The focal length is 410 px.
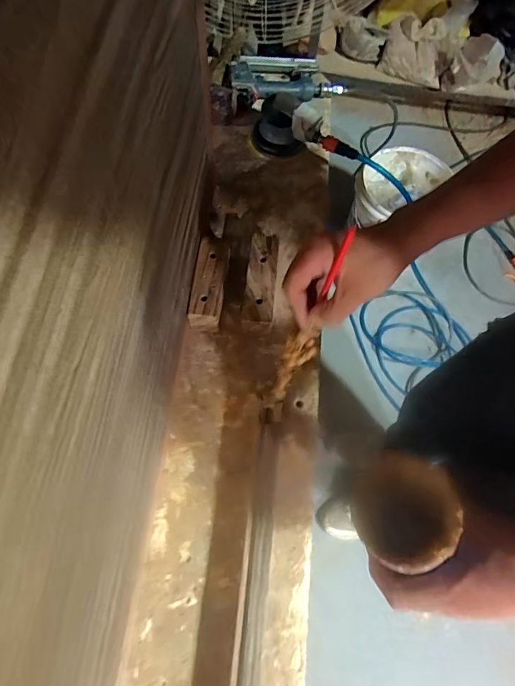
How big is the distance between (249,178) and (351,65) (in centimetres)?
132.1

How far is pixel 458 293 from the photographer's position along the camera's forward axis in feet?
4.986

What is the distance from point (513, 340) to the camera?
0.544m

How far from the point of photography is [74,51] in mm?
179

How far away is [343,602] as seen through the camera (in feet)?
4.217

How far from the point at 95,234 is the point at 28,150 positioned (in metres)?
0.074

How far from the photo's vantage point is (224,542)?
0.517 metres

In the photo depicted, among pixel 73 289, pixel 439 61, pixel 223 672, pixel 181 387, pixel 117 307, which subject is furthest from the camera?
pixel 439 61

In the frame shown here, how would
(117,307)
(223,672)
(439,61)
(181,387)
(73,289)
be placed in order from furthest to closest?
1. (439,61)
2. (181,387)
3. (223,672)
4. (117,307)
5. (73,289)

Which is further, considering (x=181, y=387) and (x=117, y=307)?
(x=181, y=387)

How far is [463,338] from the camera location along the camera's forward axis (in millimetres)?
1369

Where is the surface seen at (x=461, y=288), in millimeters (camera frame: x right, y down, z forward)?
(783, -218, 1518)

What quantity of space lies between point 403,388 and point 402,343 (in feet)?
0.587

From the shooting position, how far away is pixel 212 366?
589mm

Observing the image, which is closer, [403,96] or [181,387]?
[181,387]

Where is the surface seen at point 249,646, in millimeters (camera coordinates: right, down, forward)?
(-6, 300, 439)

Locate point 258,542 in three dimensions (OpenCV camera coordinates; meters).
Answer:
(0.003, 0.218, 0.475)

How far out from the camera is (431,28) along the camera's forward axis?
4.943ft

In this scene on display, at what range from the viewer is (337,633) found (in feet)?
4.026

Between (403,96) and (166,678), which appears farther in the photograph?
(403,96)

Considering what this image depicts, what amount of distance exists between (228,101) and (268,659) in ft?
2.702

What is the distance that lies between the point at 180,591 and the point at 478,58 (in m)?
1.832

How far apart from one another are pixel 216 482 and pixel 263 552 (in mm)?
104
